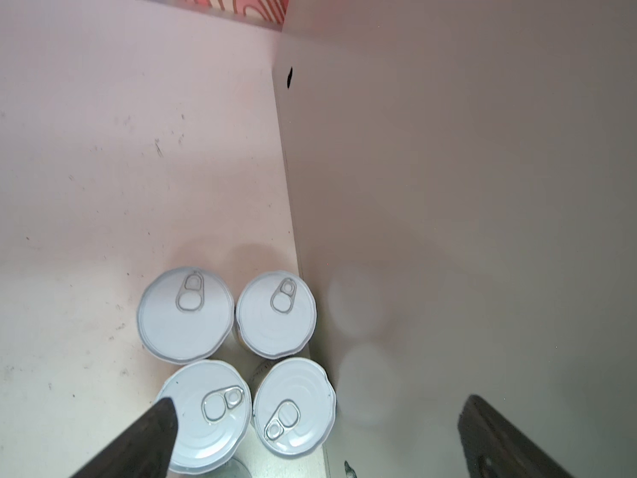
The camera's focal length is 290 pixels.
Report the depth value at the lid seen at (x=187, y=305). Answer in a sentence. The z-distance from the camera to the lid seen at (x=187, y=305) is 24.2cm.
How broad is the lid seen at (x=187, y=305)? Answer in a sentence. The real width of the lid seen at (x=187, y=305) is roughly 7.4cm.
